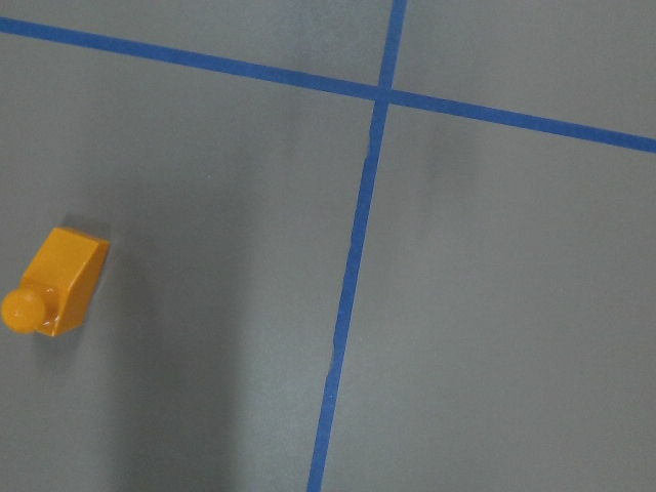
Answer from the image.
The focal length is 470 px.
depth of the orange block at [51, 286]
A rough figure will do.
12 in.
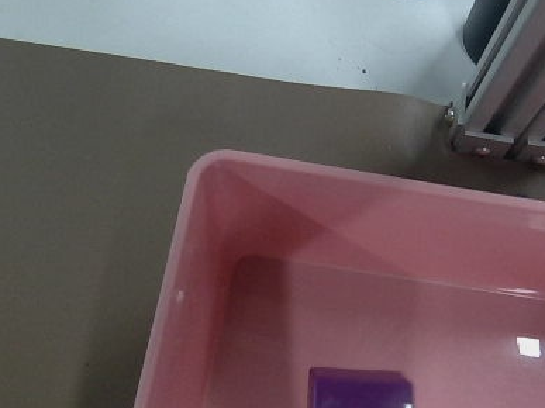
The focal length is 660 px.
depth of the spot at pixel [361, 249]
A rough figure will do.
12 in.
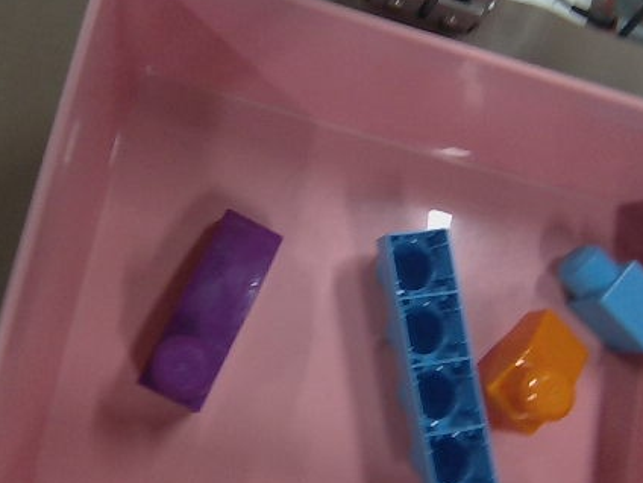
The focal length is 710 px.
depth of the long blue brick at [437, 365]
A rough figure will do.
13 in.
